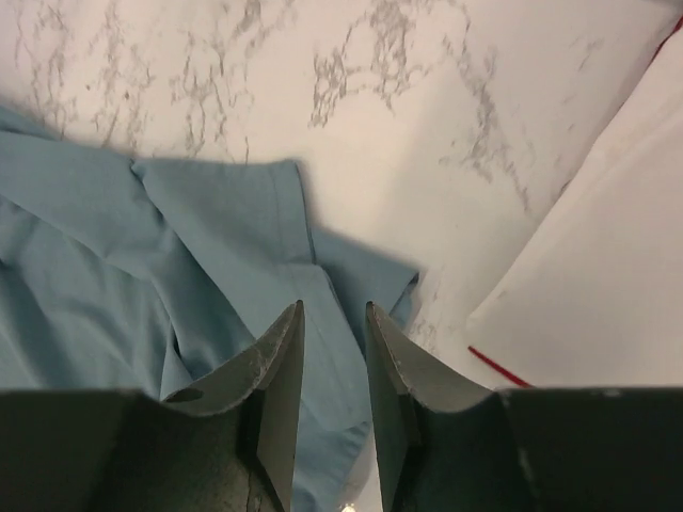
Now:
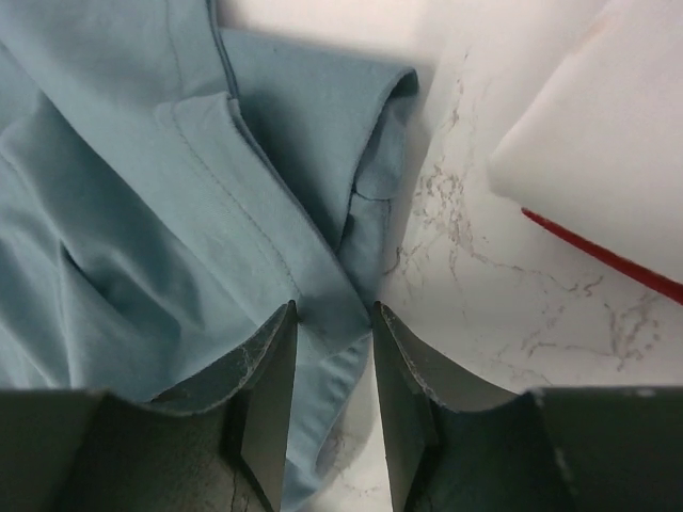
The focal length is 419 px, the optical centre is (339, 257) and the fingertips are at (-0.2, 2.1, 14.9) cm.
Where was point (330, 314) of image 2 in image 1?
[355, 397]
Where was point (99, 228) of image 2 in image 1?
[202, 330]
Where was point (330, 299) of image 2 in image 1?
[361, 389]
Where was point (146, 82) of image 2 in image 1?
[260, 247]
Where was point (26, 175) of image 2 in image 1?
[161, 290]
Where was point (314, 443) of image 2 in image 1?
[337, 484]
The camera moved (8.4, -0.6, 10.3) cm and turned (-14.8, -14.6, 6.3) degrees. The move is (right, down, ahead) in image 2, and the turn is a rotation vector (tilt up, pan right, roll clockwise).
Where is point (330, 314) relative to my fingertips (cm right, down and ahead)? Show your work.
In image 1: (355, 397)
Lens distortion: small
Without the rotation = (355, 397) rotated by (14.8, 14.6, -6.3) degrees = (472, 279)
Shift in x = 472 - 330 = 142 px
Pixels from centre = 472 - 339 = 133 px
Depth = (focal length * move right - pixels from centre * move ahead) / shift = (419 * 8.4 - 133 * 10.3) / 142 = (3519.6 - 1369.9) / 142 = 2149.7 / 142 = 15.1 cm
Right of the camera = (x - centre x) * depth / focal length = (330 - 339) * 15.1 / 419 = -0.3 cm
Down from the camera = (y - centre y) * depth / focal length = (314 - 257) * 15.1 / 419 = 2.1 cm
From the fingertips = (right, down, depth) - fingertips = (-0.3, 2.1, 15.1) - (-0.2, 2.1, 14.9) = (-0.1, 0.0, 0.2) cm
Is that point where the fingertips would close? yes
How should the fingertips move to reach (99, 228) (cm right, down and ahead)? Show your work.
In image 1: (202, 330)
Lens distortion: small
Without the rotation = (202, 330) rotated by (14.8, 14.6, -6.3) degrees = (317, 228)
Shift in x = 317 - 99 = 218 px
Pixels from centre = 317 - 339 = -22 px
Depth = (focal length * move right - pixels from centre * move ahead) / shift = (419 * 8.4 - (-22) * 10.3) / 218 = (3519.6 - (-226.6)) / 218 = 3746.2 / 218 = 17.2 cm
Right of the camera = (x - centre x) * depth / focal length = (99 - 339) * 17.2 / 419 = -9.9 cm
Down from the camera = (y - centre y) * depth / focal length = (228 - 257) * 17.2 / 419 = -1.2 cm
From the fingertips = (right, down, depth) - fingertips = (-9.9, -1.2, 17.2) - (-0.2, 2.1, 14.9) = (-9.7, -3.3, 2.3) cm
Is that point where the fingertips would close? no
